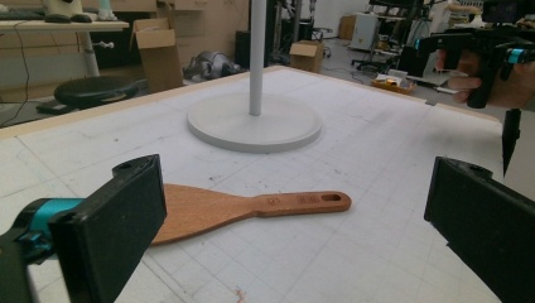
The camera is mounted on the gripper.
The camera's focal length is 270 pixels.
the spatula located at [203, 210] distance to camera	0.24 metres
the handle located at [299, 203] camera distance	0.26 metres
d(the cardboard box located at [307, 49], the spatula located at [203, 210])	2.99 metres
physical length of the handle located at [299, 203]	0.09 metres
